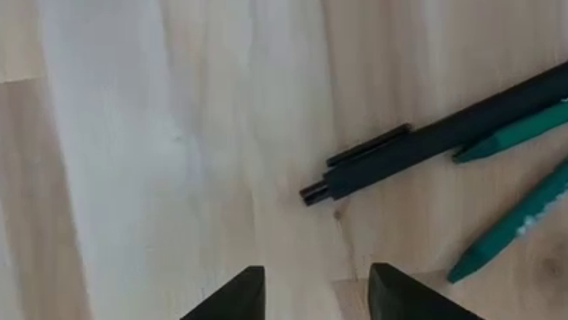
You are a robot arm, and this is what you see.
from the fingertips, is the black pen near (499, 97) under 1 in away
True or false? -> false
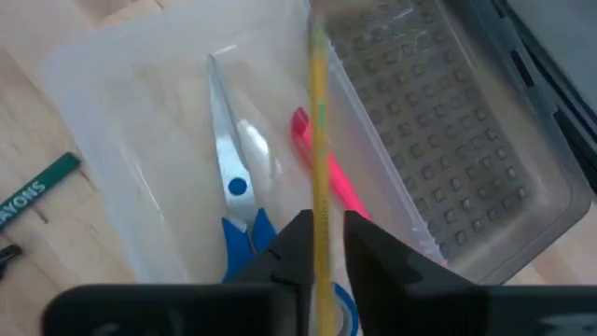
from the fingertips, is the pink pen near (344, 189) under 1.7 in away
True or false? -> false
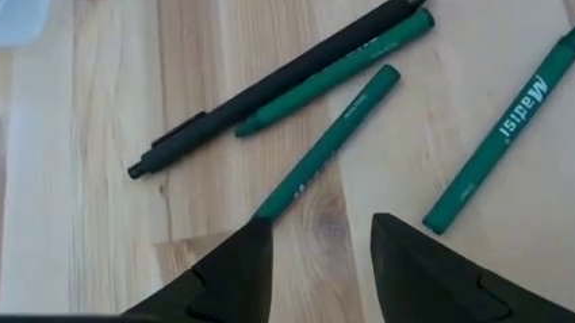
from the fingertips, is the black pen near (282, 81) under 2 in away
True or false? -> false
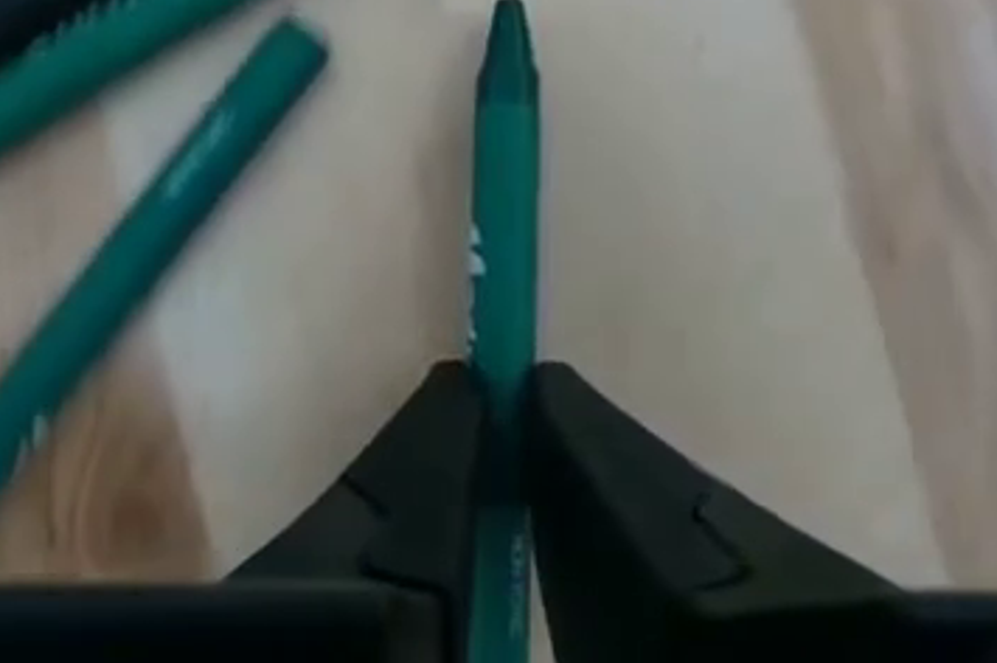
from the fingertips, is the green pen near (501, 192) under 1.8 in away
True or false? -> true
